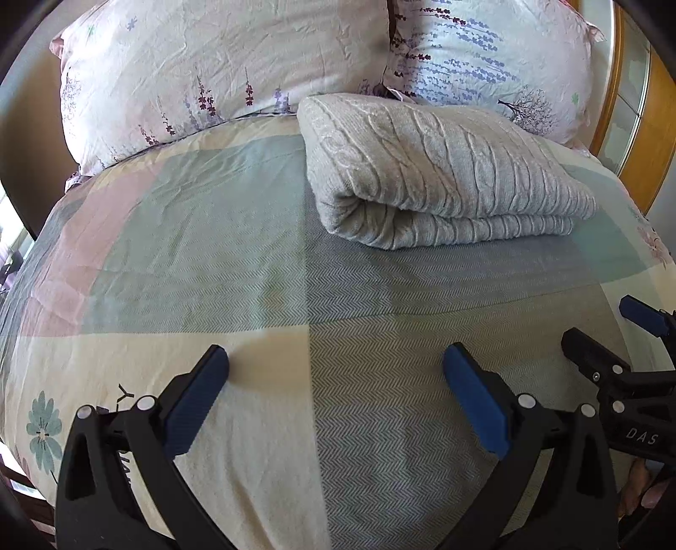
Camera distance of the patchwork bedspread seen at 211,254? 13.6 centimetres
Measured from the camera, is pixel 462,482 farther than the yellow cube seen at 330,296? I can't spot any yellow cube.
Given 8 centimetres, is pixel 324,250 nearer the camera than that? No
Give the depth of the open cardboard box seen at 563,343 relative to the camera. The camera can't see the open cardboard box from here.
